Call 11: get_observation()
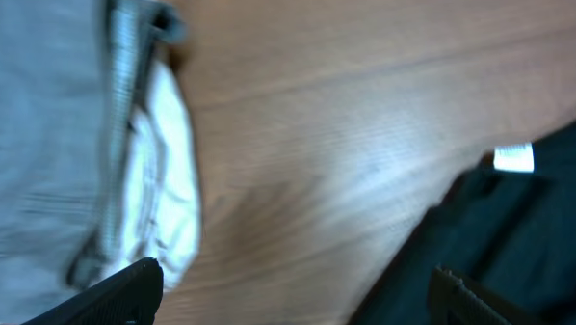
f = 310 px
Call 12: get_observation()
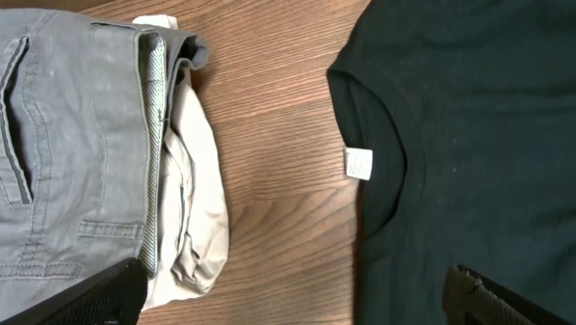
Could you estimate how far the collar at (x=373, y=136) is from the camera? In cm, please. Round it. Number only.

30

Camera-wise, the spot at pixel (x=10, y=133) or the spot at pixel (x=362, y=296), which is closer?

spot at pixel (x=10, y=133)

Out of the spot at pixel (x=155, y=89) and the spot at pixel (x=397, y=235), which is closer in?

spot at pixel (x=155, y=89)

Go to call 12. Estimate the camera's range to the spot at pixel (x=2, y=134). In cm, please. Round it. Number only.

23

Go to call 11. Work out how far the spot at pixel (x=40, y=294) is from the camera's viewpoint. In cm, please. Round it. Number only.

19

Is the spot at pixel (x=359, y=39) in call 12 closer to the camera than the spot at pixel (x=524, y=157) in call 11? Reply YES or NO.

NO

